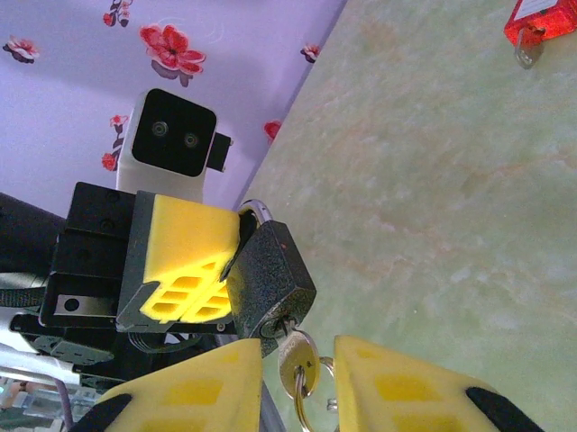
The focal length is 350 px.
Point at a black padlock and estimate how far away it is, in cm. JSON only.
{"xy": [270, 279], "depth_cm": 9.9}
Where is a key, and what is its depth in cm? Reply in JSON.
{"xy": [295, 358], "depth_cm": 9.0}
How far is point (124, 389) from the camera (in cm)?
6.6
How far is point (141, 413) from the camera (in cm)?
5.9
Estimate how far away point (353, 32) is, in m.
0.543
